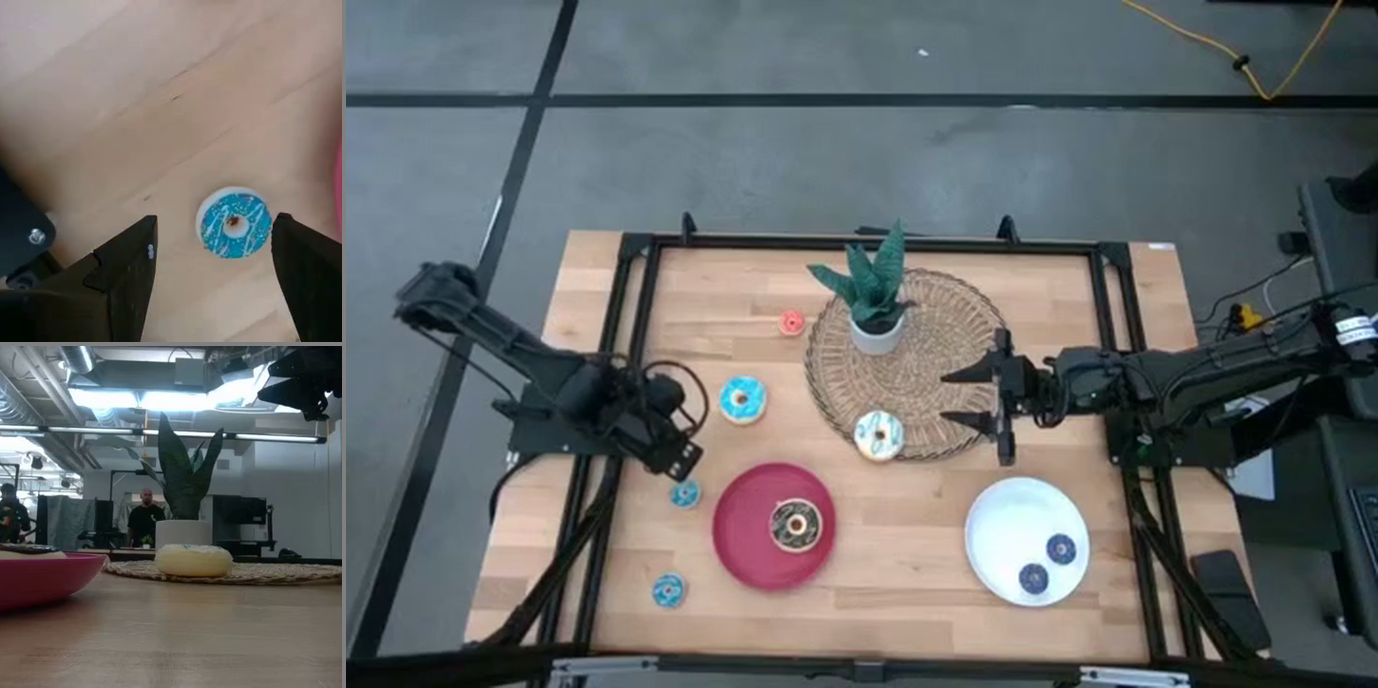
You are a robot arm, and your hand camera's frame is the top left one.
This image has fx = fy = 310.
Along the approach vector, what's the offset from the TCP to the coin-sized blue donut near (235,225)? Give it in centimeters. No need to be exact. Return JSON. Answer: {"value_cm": 7}
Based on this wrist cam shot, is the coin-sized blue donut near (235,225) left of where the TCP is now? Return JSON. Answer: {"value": false}
